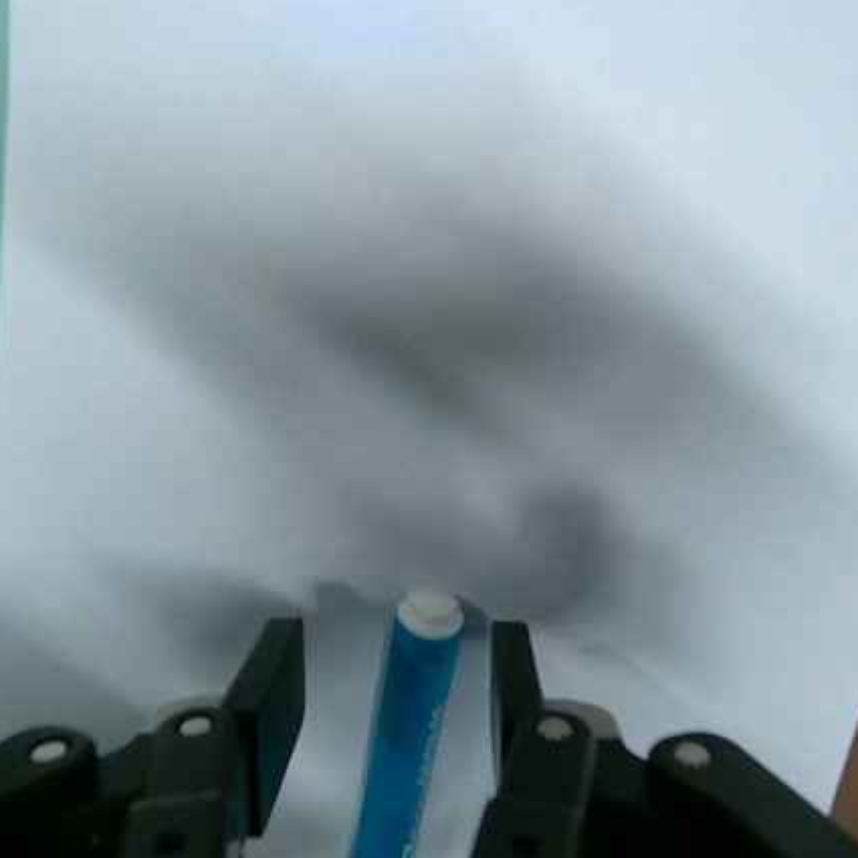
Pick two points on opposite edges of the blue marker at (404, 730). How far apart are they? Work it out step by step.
Actual size ≈ 1.5 cm
Edge pixels: (376, 724), (437, 737)
Apparent size = sqrt((437 - 376)^2 + (737 - 724)^2) = 62 px
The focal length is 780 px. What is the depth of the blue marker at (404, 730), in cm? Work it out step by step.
Depth = focal length * actual size / apparent size = 780 * 1.5 / 62 = 18.9 cm
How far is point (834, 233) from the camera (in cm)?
16.1
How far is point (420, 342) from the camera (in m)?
0.17
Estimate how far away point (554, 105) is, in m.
0.16
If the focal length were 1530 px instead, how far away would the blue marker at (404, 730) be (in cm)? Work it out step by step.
Depth = focal length * actual size / apparent size = 1530 * 1.5 / 62 = 37.0 cm
